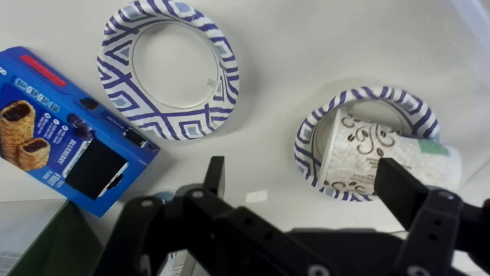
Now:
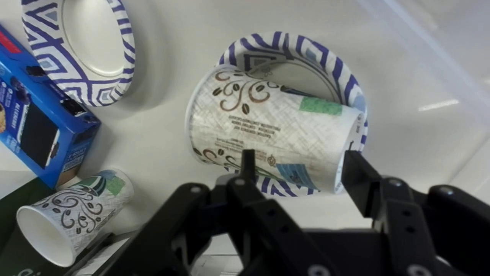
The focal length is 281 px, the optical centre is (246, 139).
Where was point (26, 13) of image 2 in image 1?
[105, 53]
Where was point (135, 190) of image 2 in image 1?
hidden
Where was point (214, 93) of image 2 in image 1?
[349, 139]
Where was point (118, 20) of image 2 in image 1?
[229, 68]
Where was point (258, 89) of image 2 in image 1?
[382, 134]
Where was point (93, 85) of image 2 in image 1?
[169, 118]
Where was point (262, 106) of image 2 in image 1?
[393, 150]
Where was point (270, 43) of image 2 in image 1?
[378, 95]
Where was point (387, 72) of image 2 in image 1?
[444, 108]
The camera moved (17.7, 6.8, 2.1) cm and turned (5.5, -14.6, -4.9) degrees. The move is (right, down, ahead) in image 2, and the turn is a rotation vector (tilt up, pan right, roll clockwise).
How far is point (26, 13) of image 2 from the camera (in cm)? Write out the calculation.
In image 1: (105, 53)
Lens distortion: small
With the camera's turn undone = (105, 53) rotated by (-5.5, 14.6, 4.9) degrees = (194, 80)
Shift in x = 194 − 26 = 168 px
Pixels from centre = 194 − 246 = -52 px
Depth = (focal length × move right − pixels from centre × move ahead) / shift = (281 × 17.7 − (-52) × 2.1) / 168 = (4973.7 − (-109.2)) / 168 = 5082.9 / 168 = 30.3 cm
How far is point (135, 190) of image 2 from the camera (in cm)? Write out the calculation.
In image 1: hidden, so can't triangulate
Depth ≈ 41.8 cm
